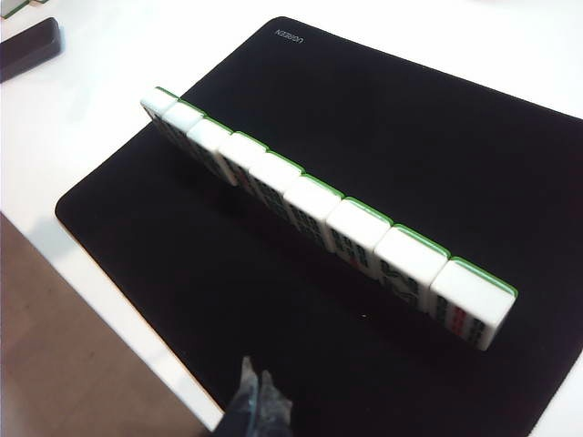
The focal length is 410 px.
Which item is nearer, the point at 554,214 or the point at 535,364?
the point at 535,364

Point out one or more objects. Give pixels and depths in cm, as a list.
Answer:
- hand cards (314,204): 23.8 cm

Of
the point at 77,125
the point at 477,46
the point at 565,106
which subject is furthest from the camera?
the point at 77,125

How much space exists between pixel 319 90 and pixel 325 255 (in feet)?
0.52

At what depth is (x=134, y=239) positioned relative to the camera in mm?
315

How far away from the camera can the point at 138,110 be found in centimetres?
40.3

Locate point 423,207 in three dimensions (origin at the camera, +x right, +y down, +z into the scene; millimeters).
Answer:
(82, -7, 269)

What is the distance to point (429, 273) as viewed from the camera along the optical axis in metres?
0.20

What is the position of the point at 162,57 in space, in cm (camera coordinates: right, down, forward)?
(-14.3, -17.0, 44.3)

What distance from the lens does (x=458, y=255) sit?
24.7 centimetres

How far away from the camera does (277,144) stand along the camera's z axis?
33.1 centimetres

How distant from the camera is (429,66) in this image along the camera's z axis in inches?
13.41

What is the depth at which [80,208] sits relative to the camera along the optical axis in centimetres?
34.8

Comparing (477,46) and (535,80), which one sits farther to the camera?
(477,46)

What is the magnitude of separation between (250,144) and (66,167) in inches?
8.31

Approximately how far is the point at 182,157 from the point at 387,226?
203 mm

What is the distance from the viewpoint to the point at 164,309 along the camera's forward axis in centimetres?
27.7

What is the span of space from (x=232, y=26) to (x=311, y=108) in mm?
170
